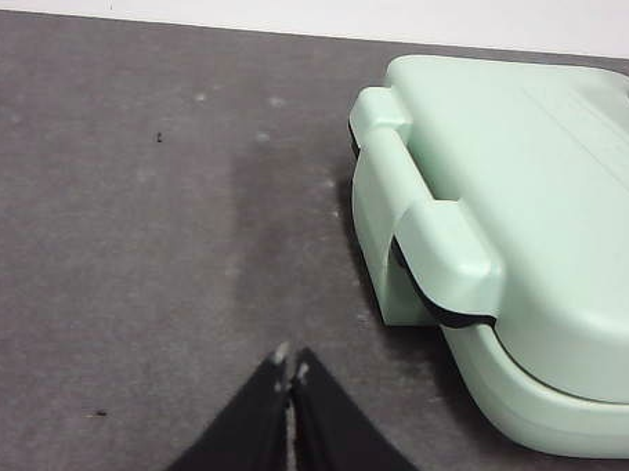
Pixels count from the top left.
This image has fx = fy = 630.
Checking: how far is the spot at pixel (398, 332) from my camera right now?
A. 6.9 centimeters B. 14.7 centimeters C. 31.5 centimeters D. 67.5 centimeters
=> C
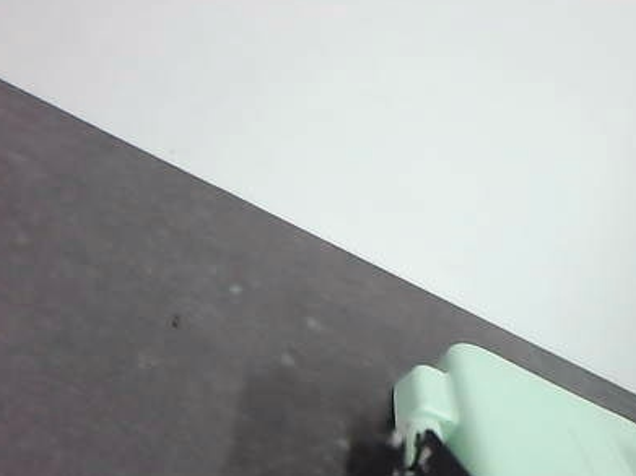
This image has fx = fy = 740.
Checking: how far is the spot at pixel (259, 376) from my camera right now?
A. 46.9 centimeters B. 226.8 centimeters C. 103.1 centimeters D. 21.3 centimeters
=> A
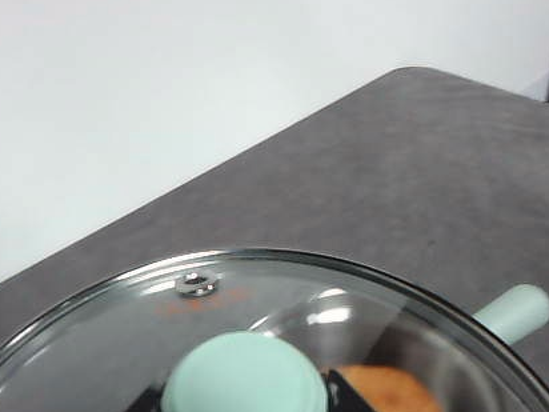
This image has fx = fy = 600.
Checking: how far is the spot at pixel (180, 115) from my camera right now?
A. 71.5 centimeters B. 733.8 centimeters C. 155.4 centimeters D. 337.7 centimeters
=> A
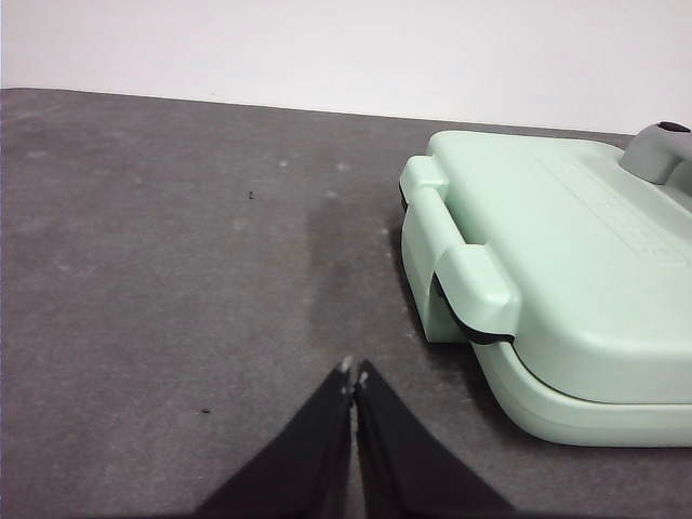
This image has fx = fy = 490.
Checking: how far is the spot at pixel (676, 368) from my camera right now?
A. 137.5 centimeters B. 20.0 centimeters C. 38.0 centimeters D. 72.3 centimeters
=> B
